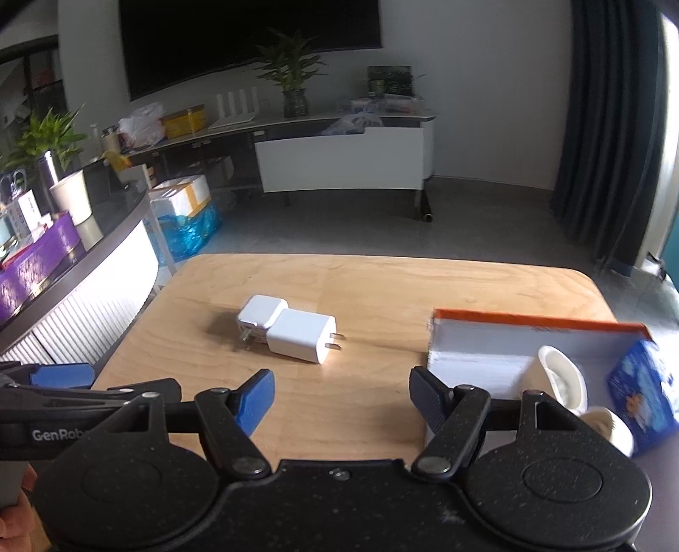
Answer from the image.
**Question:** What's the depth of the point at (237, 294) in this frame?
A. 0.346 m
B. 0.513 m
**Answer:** A

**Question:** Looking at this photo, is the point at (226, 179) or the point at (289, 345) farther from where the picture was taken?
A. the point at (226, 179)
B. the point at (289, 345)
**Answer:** A

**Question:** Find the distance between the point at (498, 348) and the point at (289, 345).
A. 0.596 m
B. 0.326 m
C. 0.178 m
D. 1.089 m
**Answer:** C

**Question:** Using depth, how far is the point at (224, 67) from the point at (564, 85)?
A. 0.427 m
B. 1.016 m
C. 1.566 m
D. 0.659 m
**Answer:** C

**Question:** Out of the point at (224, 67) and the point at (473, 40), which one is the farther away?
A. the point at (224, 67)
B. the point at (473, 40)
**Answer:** A

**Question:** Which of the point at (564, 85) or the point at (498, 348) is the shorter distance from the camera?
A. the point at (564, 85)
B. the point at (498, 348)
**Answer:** B

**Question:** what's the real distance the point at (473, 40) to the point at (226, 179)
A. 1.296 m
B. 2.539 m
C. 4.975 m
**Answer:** A

